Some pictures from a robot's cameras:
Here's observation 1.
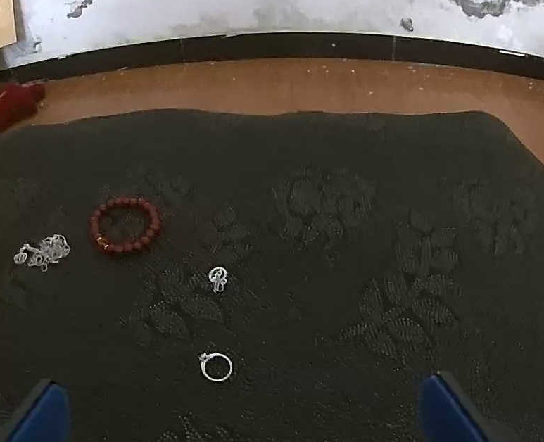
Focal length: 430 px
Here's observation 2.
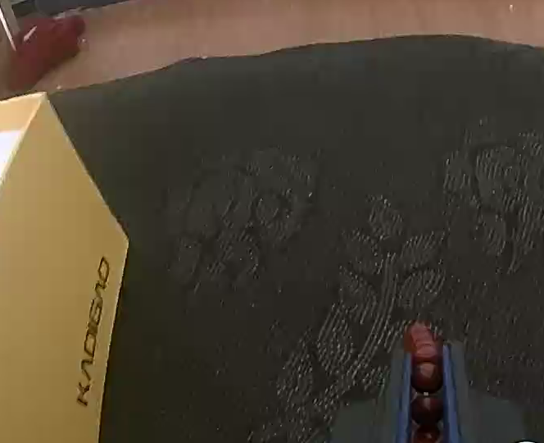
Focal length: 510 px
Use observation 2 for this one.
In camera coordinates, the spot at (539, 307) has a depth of twenty-one centimetres.
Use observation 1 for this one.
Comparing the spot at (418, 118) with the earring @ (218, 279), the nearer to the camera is the earring @ (218, 279).
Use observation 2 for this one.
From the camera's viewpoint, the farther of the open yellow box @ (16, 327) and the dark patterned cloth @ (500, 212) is the dark patterned cloth.
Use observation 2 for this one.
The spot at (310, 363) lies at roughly twenty-two centimetres from the camera.
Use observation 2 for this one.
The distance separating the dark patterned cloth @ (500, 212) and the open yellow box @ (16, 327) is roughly twenty-four centimetres.
